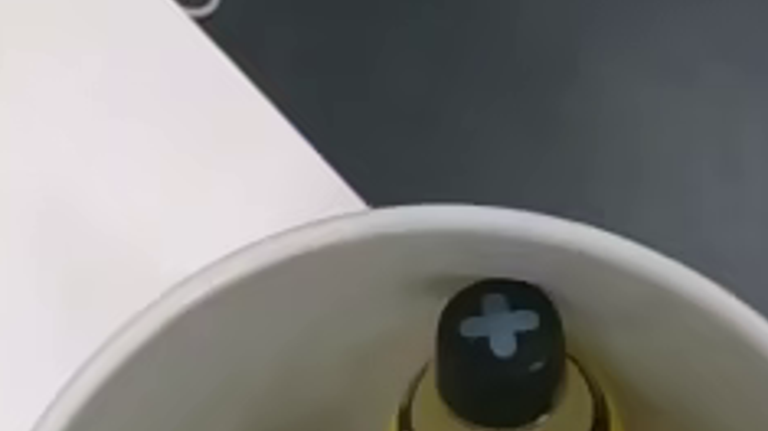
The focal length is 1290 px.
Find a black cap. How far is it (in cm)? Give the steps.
Position in the image: (498, 357)
Opposite edges: (500, 279), (500, 429)
Size in the image = 429 - 279 = 150 px
Actual size ≈ 3.6 cm
Distance = focal length · actual size / size in the image = 1290 · 3.6 / 150 = 31.0 cm
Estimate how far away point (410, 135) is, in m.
1.294
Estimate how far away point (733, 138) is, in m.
1.247
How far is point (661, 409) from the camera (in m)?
0.352
